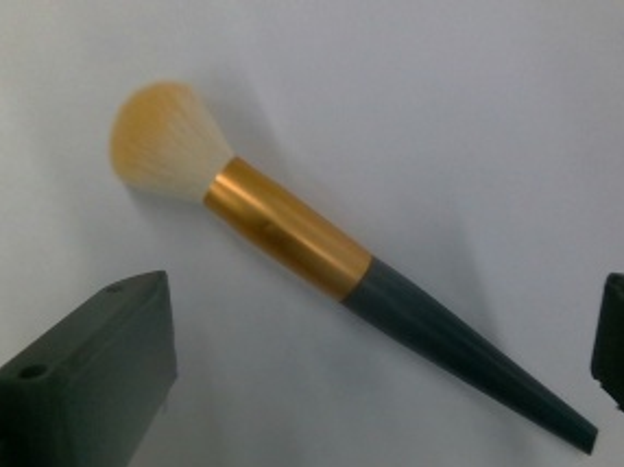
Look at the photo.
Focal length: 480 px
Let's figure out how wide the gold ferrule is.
The gold ferrule: about 16 mm.

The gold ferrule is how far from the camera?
About 126 mm.

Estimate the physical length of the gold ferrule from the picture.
46 mm.

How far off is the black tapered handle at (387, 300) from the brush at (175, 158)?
Somewhere around 67 mm.

